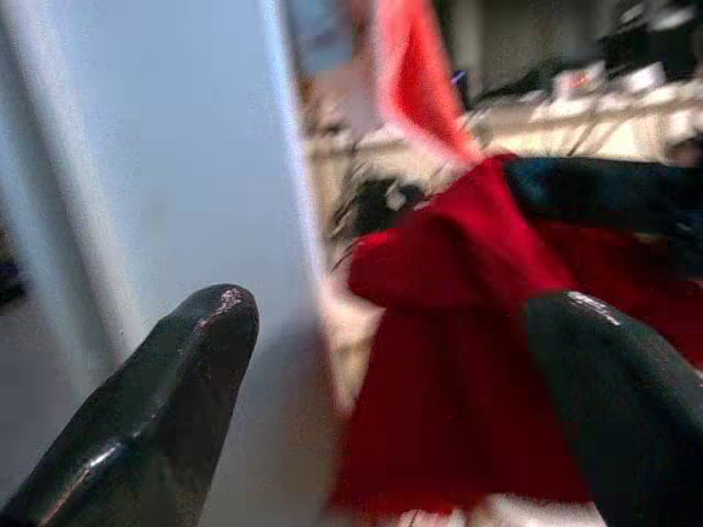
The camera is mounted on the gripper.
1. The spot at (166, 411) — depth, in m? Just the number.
0.061
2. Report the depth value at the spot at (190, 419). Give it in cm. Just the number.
6.8
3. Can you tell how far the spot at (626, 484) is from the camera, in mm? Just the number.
69
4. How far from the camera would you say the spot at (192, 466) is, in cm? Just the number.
6.9
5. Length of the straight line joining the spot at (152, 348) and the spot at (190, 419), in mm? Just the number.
13
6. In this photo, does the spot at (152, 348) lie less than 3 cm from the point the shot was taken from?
No.
